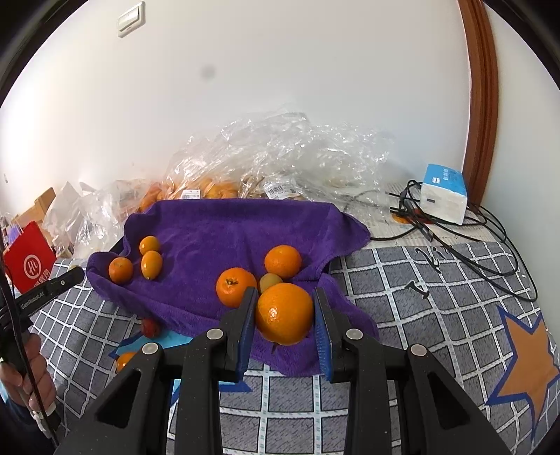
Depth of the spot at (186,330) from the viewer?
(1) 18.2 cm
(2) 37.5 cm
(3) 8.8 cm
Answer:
1
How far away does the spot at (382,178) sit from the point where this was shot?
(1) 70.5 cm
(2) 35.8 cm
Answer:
2
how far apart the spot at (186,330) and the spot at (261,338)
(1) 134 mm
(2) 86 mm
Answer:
2
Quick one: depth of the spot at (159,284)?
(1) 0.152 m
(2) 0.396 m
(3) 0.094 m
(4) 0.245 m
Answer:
4
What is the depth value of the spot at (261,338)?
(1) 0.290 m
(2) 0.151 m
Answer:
2
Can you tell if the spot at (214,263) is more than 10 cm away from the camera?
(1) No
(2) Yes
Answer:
2
